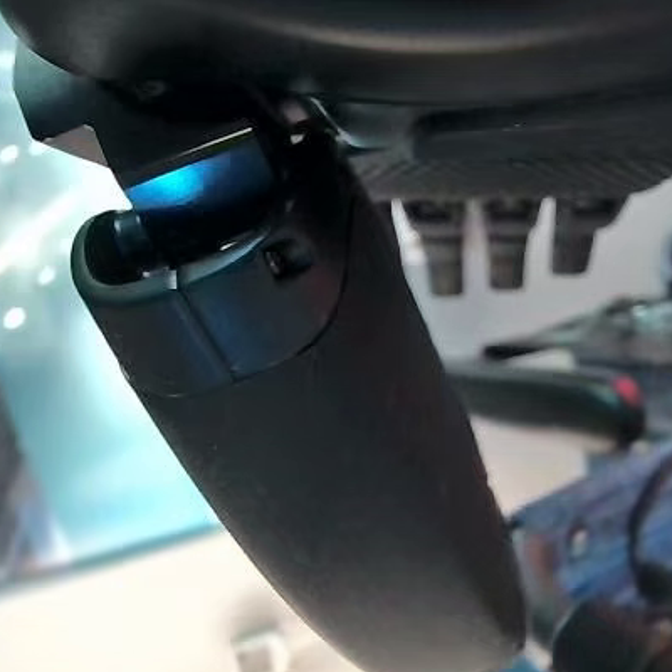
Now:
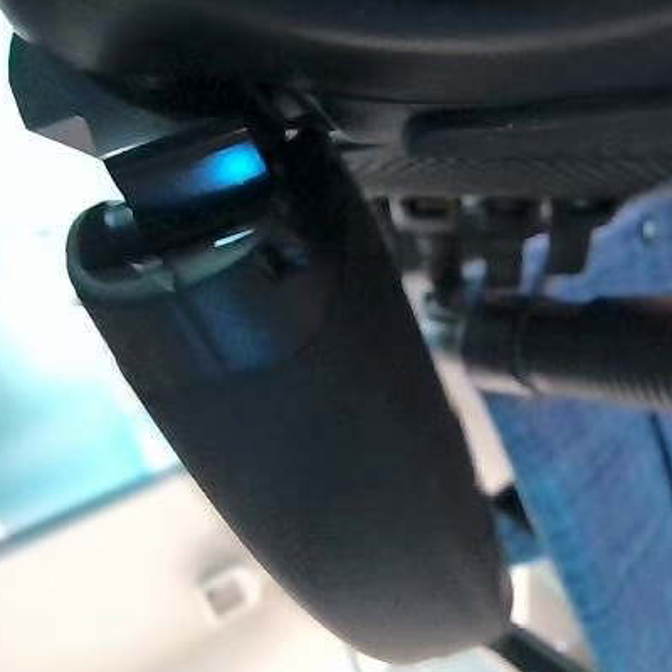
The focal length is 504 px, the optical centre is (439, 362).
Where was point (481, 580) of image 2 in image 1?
on the gripper
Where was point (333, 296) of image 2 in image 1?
on the gripper
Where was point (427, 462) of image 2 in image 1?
on the gripper
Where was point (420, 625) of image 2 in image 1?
on the gripper
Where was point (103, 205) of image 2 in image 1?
on the gripper
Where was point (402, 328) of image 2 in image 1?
on the gripper
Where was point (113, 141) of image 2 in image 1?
on the gripper
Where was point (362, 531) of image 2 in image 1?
on the gripper
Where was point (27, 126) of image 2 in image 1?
on the gripper
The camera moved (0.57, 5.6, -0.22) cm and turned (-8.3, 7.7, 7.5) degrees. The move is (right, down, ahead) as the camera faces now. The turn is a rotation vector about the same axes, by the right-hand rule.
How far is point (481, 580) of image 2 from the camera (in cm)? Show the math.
Match in image 1: it moves with the camera, so can't triangulate
Depth by eye: about 7.8 cm
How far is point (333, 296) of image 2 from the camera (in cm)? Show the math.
Match in image 1: it moves with the camera, so can't triangulate
Depth by eye: about 5.8 cm
